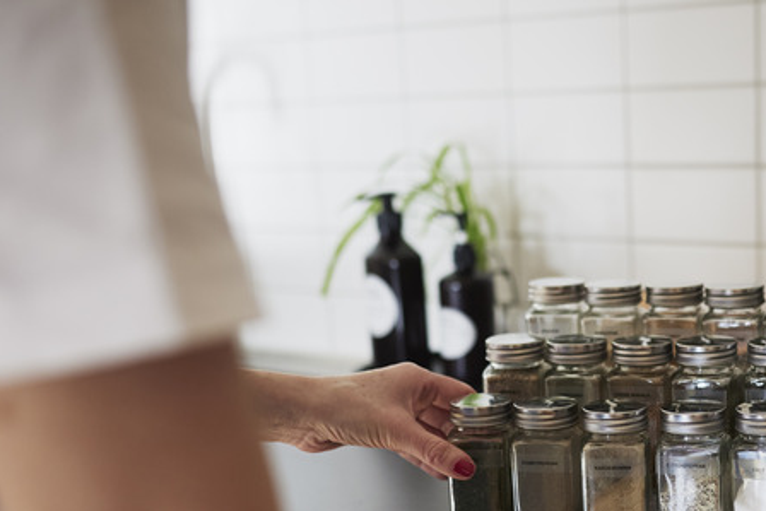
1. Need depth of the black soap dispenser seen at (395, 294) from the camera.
1.7 m
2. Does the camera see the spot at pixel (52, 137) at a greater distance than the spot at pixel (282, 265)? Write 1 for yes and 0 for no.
0
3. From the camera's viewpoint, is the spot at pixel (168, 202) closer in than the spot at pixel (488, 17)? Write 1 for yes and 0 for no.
1
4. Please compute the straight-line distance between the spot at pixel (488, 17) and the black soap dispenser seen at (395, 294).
0.3 m
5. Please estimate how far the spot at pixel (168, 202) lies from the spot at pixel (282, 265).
1.3 m
